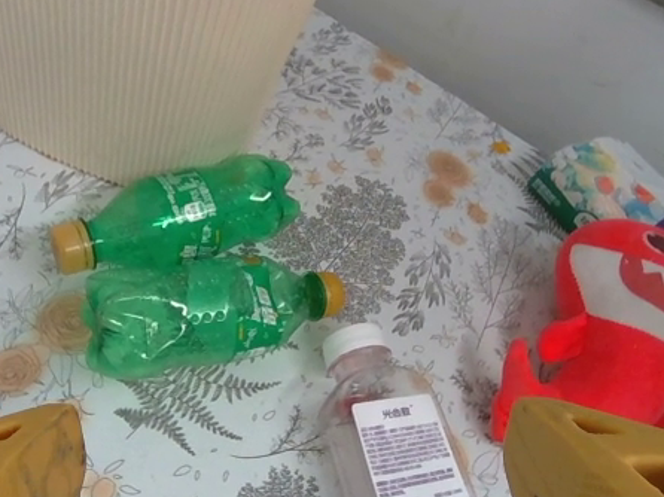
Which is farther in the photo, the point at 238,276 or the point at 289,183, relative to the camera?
the point at 289,183

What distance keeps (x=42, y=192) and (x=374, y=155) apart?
0.936 ft

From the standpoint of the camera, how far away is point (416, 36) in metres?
0.776

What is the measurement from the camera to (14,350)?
0.317 meters

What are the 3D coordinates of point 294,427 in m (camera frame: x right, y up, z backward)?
(-0.023, -0.105, -0.351)

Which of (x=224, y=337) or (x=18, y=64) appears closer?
(x=224, y=337)

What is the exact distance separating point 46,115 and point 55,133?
1.5 cm

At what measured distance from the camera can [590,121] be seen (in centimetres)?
73.2

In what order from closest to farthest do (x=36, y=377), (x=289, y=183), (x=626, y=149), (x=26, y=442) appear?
(x=26, y=442), (x=36, y=377), (x=289, y=183), (x=626, y=149)

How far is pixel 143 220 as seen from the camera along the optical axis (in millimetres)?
338

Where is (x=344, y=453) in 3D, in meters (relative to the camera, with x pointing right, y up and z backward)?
(0.006, -0.110, -0.324)

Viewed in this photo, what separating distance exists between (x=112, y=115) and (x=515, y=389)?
1.009ft

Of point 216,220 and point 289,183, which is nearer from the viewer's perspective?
point 216,220

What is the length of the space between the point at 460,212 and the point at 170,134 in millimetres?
274

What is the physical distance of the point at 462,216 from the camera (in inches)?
20.75

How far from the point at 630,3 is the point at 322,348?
1.731 ft

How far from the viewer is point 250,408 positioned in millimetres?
348

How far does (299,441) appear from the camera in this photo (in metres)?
0.348

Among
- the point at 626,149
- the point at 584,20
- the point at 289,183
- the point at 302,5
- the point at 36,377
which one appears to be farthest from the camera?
the point at 584,20

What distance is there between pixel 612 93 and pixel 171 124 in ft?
1.830

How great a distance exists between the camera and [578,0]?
66.1 cm

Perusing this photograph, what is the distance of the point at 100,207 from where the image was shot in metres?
0.395

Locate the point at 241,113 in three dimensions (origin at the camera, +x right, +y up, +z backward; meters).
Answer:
(-0.060, 0.090, -0.384)
